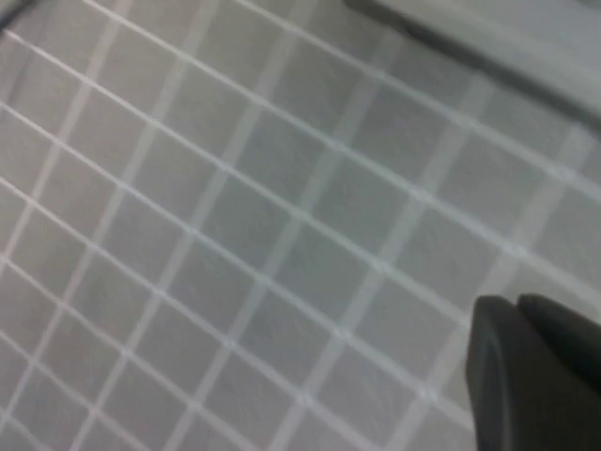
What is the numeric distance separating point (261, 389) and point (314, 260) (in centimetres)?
7.5

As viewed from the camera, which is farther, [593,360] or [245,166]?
[245,166]

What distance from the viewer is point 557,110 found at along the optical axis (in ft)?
0.843

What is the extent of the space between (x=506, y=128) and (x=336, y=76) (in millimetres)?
87

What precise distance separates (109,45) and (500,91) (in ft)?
0.712

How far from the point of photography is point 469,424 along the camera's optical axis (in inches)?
10.79

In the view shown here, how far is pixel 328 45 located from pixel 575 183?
0.137 m

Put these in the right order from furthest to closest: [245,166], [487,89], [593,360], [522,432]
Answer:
[245,166] > [487,89] > [593,360] > [522,432]

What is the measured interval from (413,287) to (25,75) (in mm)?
262

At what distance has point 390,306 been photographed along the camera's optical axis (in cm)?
28.5

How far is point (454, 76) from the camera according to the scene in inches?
10.80

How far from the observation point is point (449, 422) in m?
0.277

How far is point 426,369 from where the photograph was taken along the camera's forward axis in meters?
0.280

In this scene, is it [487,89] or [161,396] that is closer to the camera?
[487,89]

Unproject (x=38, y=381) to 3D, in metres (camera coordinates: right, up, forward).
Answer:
(-0.153, -0.090, 0.344)

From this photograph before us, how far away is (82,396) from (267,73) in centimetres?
21.4

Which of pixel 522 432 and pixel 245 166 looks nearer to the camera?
pixel 522 432

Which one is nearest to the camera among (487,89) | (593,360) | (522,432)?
(522,432)

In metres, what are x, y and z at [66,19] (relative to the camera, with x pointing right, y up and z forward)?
(-0.134, 0.126, 0.339)

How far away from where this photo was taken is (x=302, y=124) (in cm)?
29.7

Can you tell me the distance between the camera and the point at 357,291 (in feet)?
0.949

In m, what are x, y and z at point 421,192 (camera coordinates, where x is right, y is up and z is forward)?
(0.063, 0.020, 0.280)

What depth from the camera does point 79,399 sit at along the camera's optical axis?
33.5 centimetres
